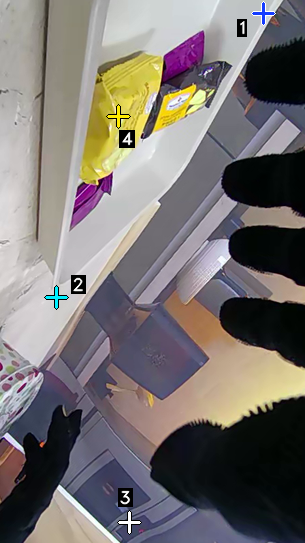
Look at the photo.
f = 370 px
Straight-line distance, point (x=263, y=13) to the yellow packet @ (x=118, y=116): 162 mm.
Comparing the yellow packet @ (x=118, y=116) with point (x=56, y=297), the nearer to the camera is the yellow packet @ (x=118, y=116).
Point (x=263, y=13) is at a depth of 286 mm.
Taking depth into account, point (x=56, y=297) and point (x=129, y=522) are 781 mm apart.
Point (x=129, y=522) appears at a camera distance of 998 mm.
